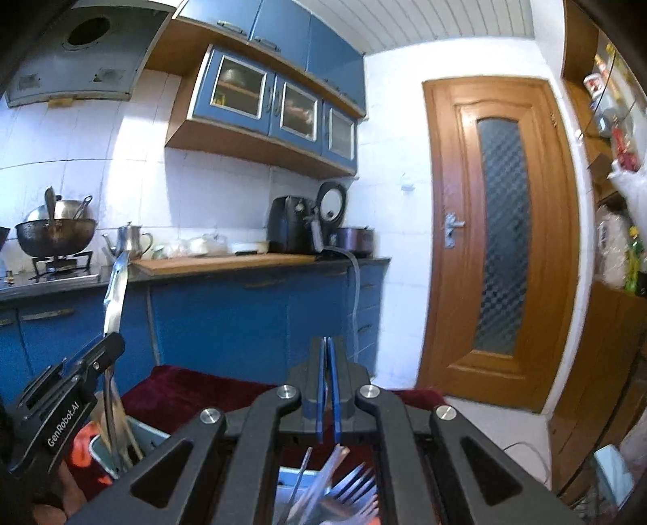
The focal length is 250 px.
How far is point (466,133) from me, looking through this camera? Roughly 1007 millimetres.
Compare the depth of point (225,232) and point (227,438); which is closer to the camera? Point (227,438) is closest.
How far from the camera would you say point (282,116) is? Estimated at 945 millimetres.
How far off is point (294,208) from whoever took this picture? The depth is 1090 millimetres.
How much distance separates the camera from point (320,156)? Depth: 1179 millimetres.
